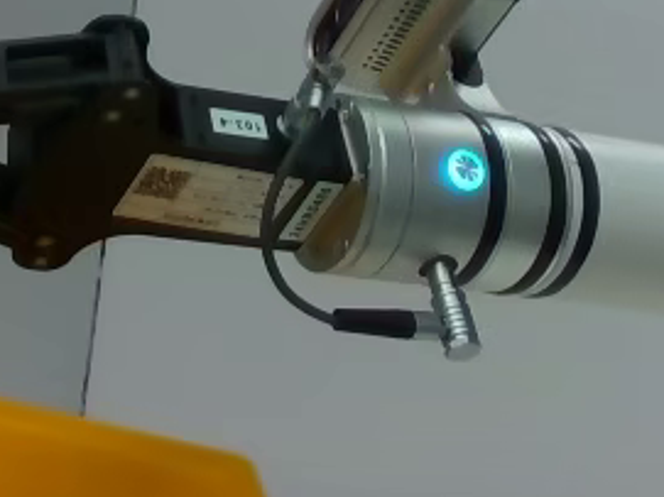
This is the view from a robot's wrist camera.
Input: please estimate depth for the point at <655, 72>
Output: about 86.4 cm
Input: please estimate depth for the point at <586, 72>
Output: about 87.3 cm
Input: please estimate depth for the point at <126, 35>
Output: about 41.5 cm
Input: please estimate depth for the point at <599, 86>
Output: about 87.2 cm
Input: please estimate depth for the point at <77, 153>
Output: about 42.6 cm
Input: please estimate depth for the point at <145, 201>
Output: about 45.2 cm
Input: Estimate depth: the point at <233, 402>.
Output: about 93.5 cm
